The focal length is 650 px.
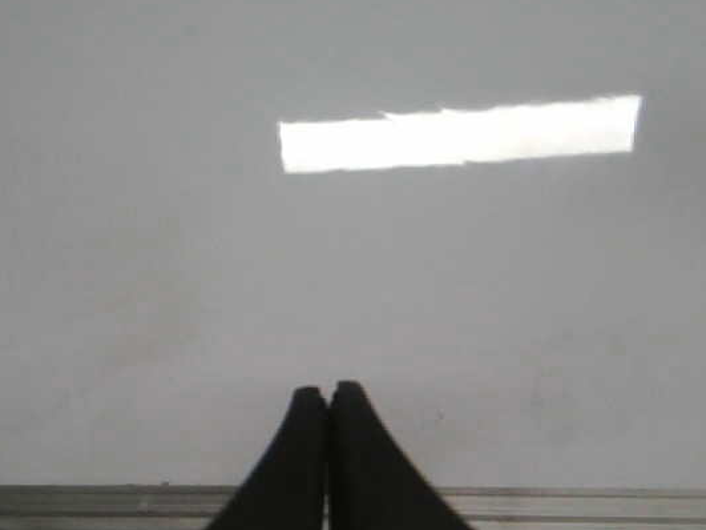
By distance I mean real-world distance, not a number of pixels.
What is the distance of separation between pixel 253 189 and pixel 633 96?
165mm

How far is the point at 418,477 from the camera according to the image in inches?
3.32

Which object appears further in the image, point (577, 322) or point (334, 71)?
point (334, 71)

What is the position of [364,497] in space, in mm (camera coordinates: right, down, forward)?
(1, 28, 79)

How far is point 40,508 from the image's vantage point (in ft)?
0.828

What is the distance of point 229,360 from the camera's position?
0.263m

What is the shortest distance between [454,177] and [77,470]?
0.192 metres

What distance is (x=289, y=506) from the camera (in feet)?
0.250

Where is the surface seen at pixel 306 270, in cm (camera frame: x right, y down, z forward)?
(-1.9, 0.2, 26.9)

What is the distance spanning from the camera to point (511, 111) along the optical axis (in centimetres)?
28.0

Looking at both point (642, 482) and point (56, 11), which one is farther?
point (56, 11)

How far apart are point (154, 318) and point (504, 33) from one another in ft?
0.642

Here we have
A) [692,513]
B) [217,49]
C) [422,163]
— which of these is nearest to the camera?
[692,513]

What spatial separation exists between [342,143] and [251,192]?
0.147 feet

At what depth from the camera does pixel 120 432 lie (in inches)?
10.20

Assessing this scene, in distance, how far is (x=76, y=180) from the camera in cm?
28.9

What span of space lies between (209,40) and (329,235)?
0.112 metres

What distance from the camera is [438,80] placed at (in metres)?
0.287

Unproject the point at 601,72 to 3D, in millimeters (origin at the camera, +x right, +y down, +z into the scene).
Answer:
(106, -82, 282)

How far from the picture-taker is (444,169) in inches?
10.87

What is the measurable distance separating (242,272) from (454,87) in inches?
4.80

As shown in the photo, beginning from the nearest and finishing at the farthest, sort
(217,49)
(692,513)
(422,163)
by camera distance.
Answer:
1. (692,513)
2. (422,163)
3. (217,49)

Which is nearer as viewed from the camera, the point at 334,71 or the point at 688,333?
the point at 688,333
